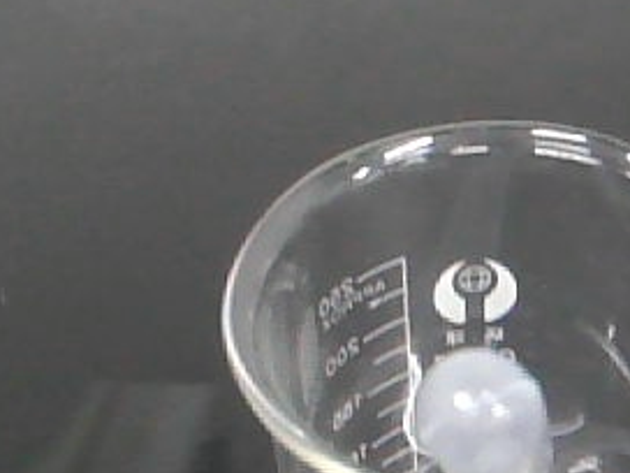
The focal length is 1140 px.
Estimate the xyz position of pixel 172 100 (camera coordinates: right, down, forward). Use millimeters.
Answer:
(-45, -43, 367)

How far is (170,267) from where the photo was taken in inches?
12.00

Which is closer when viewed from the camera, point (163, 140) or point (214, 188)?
point (214, 188)

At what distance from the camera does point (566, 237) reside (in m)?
0.182

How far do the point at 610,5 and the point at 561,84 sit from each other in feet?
0.182

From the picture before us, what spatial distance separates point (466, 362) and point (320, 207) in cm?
3.2

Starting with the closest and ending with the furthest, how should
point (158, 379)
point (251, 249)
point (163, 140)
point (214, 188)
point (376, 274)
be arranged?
point (251, 249)
point (376, 274)
point (158, 379)
point (214, 188)
point (163, 140)

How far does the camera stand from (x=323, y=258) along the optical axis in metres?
0.174

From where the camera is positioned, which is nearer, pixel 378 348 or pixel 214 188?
pixel 378 348

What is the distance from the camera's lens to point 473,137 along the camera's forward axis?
0.592 ft

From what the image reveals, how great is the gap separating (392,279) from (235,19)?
0.237m

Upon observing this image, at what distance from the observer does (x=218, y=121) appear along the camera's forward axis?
355 millimetres

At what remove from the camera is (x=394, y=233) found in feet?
0.598

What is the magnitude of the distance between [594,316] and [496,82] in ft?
0.611

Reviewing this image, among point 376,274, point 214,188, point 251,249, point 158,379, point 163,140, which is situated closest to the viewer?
point 251,249

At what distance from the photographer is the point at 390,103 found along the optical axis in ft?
1.162

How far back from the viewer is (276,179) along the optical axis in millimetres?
329

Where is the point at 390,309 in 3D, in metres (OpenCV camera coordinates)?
(0.012, 0.012, 0.188)

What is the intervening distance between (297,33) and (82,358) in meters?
0.155

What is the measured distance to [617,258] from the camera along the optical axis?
0.177 metres

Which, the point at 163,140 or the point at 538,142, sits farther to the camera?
the point at 163,140

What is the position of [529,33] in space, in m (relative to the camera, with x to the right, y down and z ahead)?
(0.073, -0.069, 0.381)

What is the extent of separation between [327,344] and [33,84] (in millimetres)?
232
